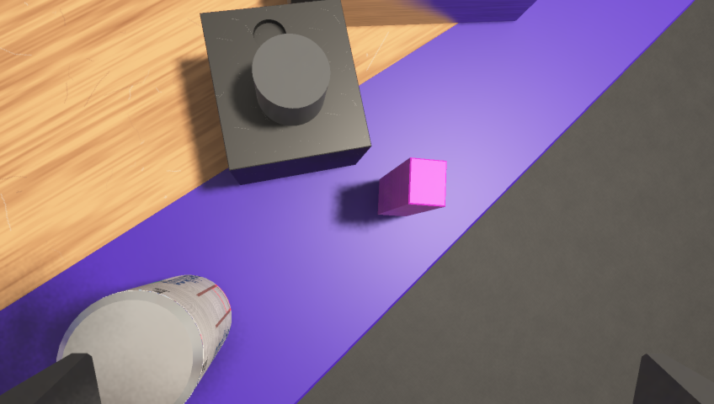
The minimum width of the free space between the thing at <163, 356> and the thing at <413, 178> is 0.135 m.
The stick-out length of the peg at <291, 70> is 0.036 m.
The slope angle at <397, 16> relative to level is 90°.
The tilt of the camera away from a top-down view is 11°.
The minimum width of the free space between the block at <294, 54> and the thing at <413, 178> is 0.023 m.
